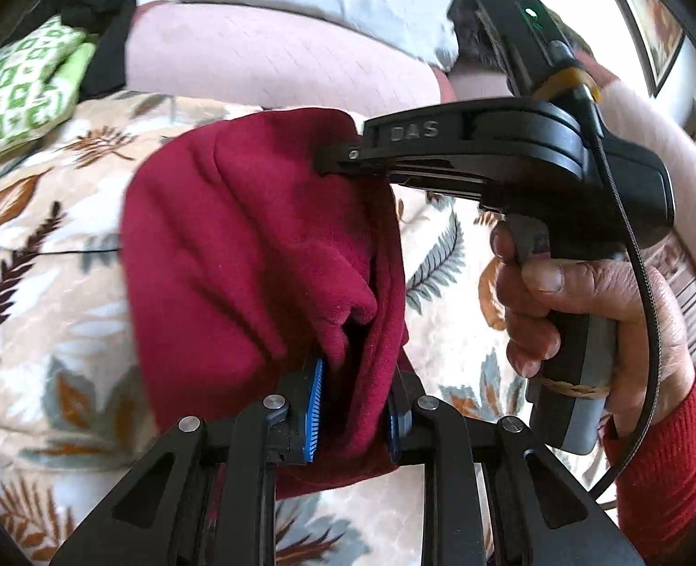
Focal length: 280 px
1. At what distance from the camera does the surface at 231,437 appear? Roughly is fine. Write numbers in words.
Six centimetres
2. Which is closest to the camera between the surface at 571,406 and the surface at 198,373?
The surface at 571,406
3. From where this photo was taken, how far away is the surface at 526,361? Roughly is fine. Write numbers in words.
Nine centimetres
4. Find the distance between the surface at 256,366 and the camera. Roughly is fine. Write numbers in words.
Twelve centimetres
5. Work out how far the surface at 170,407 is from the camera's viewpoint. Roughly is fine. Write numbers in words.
Twelve centimetres
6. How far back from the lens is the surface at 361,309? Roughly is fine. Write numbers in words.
Ten centimetres
